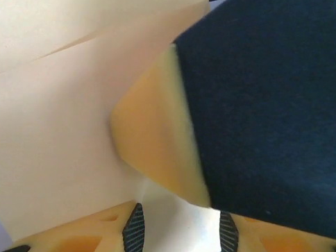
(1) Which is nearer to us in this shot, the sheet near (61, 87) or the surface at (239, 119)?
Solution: the surface at (239, 119)
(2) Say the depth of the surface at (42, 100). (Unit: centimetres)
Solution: 8.1 cm
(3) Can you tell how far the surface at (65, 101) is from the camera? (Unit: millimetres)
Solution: 85 mm
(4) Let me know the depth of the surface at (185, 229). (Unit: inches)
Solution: 4.2 in
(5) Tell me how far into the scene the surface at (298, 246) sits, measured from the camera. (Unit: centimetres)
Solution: 6.9 cm
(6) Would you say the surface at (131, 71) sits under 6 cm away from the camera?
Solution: nope
